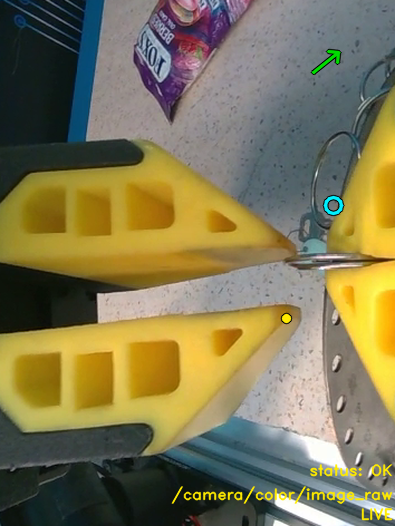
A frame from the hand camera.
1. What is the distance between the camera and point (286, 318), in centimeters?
8.5 cm.
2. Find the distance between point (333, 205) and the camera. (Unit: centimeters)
32.7 cm.
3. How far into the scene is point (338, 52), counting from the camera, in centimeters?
34.4 cm.
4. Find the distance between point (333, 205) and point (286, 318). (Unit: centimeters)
26.1 cm.
